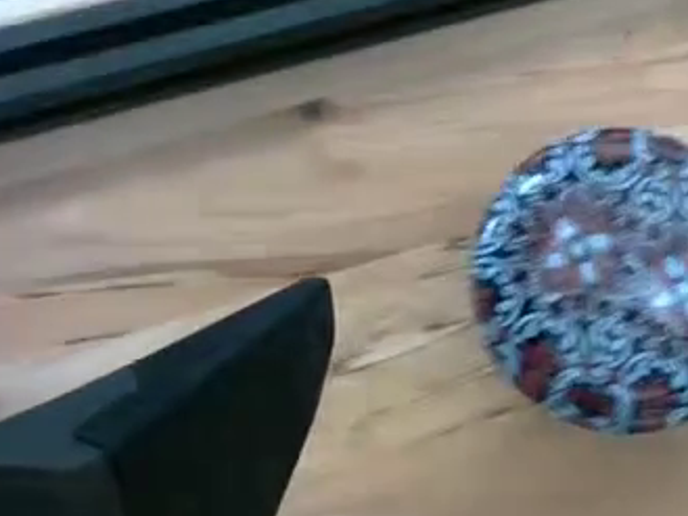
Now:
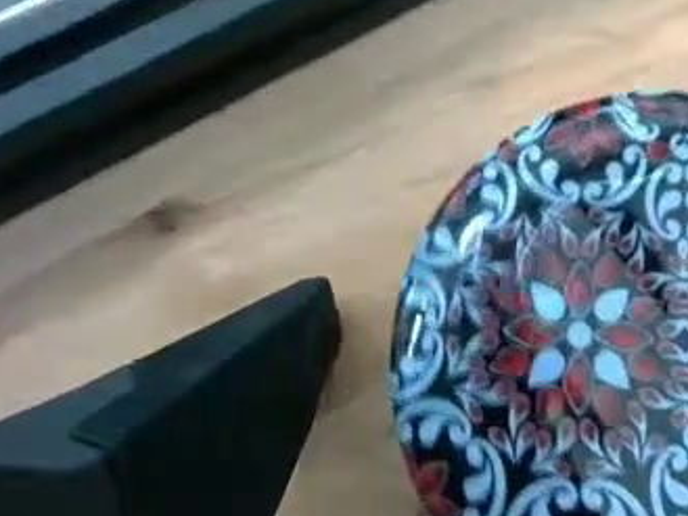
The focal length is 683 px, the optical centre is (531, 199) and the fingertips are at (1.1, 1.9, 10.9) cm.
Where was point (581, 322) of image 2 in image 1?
[580, 244]
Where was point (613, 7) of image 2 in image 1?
[635, 44]
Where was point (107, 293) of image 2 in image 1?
[269, 150]
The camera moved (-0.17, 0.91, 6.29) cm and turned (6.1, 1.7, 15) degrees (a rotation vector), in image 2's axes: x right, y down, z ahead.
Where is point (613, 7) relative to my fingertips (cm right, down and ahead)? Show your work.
Match in image 1: (635, 44)
Lens distortion: small
With the camera's turn undone = (635, 44) rotated by (-6.1, -1.7, -15) degrees = (579, 100)
Parallax in y = 100 - 7 = 93 px
Pixels from centre = 100 - 199 = -99 px
Depth = (focal length * move down - pixels from centre * move ahead) / parallax = (683 * 0.91 - (-99) * 6.29) / 93 = (621.53 - (-622.71)) / 93 = 1244.24 / 93 = 13.4 cm
Right of the camera = (x - centre x) * depth / focal length = (613 - 531) * 13.4 / 683 = 1.6 cm
Down from the camera = (y - centre y) * depth / focal length = (7 - 199) * 13.4 / 683 = -3.8 cm
From the fingertips = (right, down, depth) - fingertips = (1.6, -3.8, 13.4) - (1.1, 1.9, 10.9) = (0.5, -5.7, 2.5) cm
Between the fingers? no
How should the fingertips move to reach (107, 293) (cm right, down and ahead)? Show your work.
Match in image 1: (269, 150)
Lens distortion: small
With the camera's turn undone = (269, 150) rotated by (-6.1, -1.7, -15) degrees = (250, 295)
Parallax in x = 250 - 107 = 143 px
Pixels from centre = 250 - 531 = -281 px
Depth = (focal length * move right - pixels from centre * move ahead) / parallax = (683 * (-0.17) - (-281) * 6.29) / 143 = (-116.11 - (-1767.49)) / 143 = 1651.38 / 143 = 11.5 cm
Right of the camera = (x - centre x) * depth / focal length = (107 - 531) * 11.5 / 683 = -7.1 cm
Down from the camera = (y - centre y) * depth / focal length = (293 - 199) * 11.5 / 683 = 1.6 cm
From the fingertips = (right, down, depth) - fingertips = (-7.1, 1.6, 11.5) - (1.1, 1.9, 10.9) = (-8.2, -0.3, 0.6) cm
Between the fingers? no
